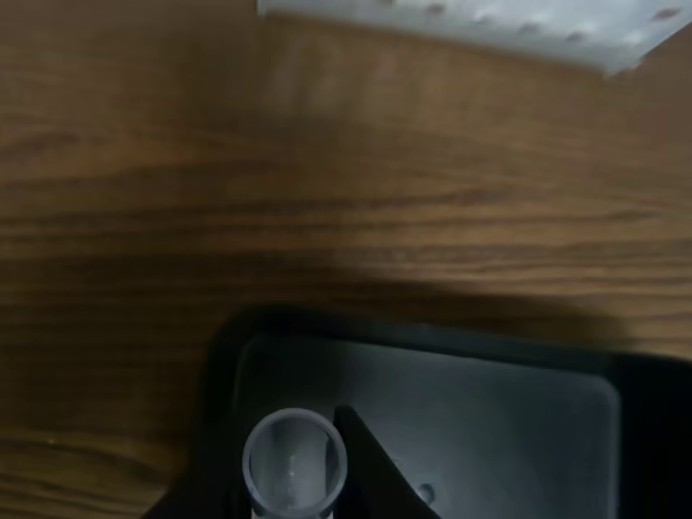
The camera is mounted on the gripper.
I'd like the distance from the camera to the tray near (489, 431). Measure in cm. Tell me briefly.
I'd say 20.3 centimeters.
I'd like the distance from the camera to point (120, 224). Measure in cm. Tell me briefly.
I'd say 18.7 centimeters.
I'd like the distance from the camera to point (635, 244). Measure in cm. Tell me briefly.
I'd say 23.6 centimeters.
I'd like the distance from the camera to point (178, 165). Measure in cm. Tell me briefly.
I'd say 19.7 centimeters.
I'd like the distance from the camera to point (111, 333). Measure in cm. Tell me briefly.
I'd say 18.0 centimeters.
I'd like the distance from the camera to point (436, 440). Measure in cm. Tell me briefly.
I'd say 19.8 centimeters.
